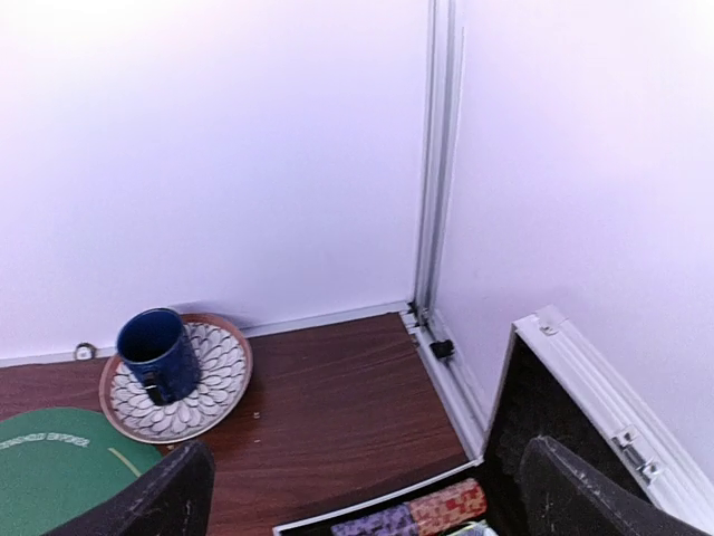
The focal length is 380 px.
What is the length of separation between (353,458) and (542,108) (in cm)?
37.5

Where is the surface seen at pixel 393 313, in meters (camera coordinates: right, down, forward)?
(0.046, 0.071, 0.559)

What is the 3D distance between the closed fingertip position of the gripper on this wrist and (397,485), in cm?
30.4

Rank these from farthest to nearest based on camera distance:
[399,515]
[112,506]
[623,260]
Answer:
[399,515]
[623,260]
[112,506]

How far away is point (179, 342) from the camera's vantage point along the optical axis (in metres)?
0.374

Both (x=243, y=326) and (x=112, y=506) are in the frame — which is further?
(x=243, y=326)

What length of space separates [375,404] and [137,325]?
0.301 m

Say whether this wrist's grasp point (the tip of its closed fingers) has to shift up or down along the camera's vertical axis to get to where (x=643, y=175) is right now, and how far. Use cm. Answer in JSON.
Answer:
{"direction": "up", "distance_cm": 10.5}

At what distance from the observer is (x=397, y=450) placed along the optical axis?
0.376 meters

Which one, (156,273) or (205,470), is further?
(156,273)

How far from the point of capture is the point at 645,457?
0.407 ft

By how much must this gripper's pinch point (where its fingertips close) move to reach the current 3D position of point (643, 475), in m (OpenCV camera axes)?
(0.124, 0.039, 0.027)

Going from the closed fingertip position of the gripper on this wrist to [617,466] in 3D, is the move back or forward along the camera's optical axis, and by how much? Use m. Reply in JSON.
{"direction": "forward", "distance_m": 0.041}

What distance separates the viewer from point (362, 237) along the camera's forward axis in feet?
1.619

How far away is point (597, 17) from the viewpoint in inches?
6.58

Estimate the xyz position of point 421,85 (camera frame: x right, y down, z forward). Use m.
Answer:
(0.066, -0.203, 0.393)

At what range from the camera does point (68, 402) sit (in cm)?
38.7

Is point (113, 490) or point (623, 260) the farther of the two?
point (113, 490)

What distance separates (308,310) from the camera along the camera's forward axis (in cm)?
54.5

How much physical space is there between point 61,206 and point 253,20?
0.311m

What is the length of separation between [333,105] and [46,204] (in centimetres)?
37.0

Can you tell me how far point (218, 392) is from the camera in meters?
0.419

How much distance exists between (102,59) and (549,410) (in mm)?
487

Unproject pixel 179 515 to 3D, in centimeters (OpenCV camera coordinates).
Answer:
(-4.7, 6.4, 7.5)

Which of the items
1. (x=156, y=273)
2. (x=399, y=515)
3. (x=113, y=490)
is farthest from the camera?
(x=156, y=273)

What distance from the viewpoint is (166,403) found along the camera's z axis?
390 mm

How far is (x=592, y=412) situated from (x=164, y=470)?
17.9 cm
